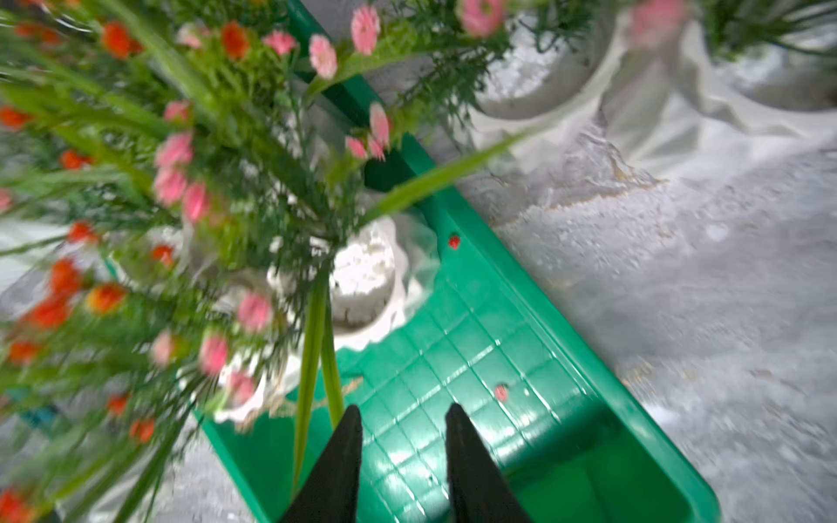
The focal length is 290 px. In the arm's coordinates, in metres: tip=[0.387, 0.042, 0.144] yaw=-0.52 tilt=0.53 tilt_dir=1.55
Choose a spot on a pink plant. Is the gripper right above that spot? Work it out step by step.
Pink plant: at (324, 57)
Going straight down, the gripper lands at: (455, 328)
Error right in the picture ~ -0.021 m
Error up in the picture ~ 0.103 m
Picture right, in the arm's axes = (cos(yaw), sin(yaw)) = (cos(-0.52), sin(-0.52)) = (0.868, -0.497)
Picture up, in the arm's axes = (-sin(yaw), cos(yaw)) = (0.497, 0.868)
Move = error right * picture right + error up * picture up = -0.021 * (0.868, -0.497) + 0.103 * (0.497, 0.868) = (0.033, 0.100) m
Target = tip + move = (0.387, 0.042) + (0.033, 0.100) = (0.420, 0.142) m
Distance to move = sqrt(0.033**2 + 0.100**2) = 0.105 m
Lined up (within 0.02 m)? 0.105 >= 0.02, so no
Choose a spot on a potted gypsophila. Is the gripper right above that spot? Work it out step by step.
Potted gypsophila: at (719, 100)
Going straight down, the gripper lands at: (455, 328)
Error right in the picture ~ 0.108 m
Error up in the picture ~ 0.107 m
Picture right, in the arm's axes = (cos(yaw), sin(yaw)) = (cos(-0.52), sin(-0.52)) = (0.868, -0.497)
Picture up, in the arm's axes = (-sin(yaw), cos(yaw)) = (0.497, 0.868)
Move = error right * picture right + error up * picture up = 0.108 * (0.868, -0.497) + 0.107 * (0.497, 0.868) = (0.147, 0.039) m
Target = tip + move = (0.387, 0.042) + (0.147, 0.039) = (0.534, 0.081) m
Distance to move = sqrt(0.147**2 + 0.039**2) = 0.152 m
Lined up (within 0.02 m)? 0.152 >= 0.02, so no
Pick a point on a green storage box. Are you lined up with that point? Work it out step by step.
Green storage box: at (591, 465)
Going straight down, the gripper lands at: (455, 328)
Error right in the picture ~ 0.089 m
Error up in the picture ~ -0.076 m
Picture right, in the arm's axes = (cos(yaw), sin(yaw)) = (cos(-0.52), sin(-0.52)) = (0.868, -0.497)
Picture up, in the arm's axes = (-sin(yaw), cos(yaw)) = (0.497, 0.868)
Move = error right * picture right + error up * picture up = 0.089 * (0.868, -0.497) + (-0.076) * (0.497, 0.868) = (0.039, -0.110) m
Target = tip + move = (0.387, 0.042) + (0.039, -0.110) = (0.426, -0.068) m
Distance to move = sqrt(0.039**2 + (-0.110)**2) = 0.117 m
Lined up (within 0.02 m)? 0.117 >= 0.02, so no
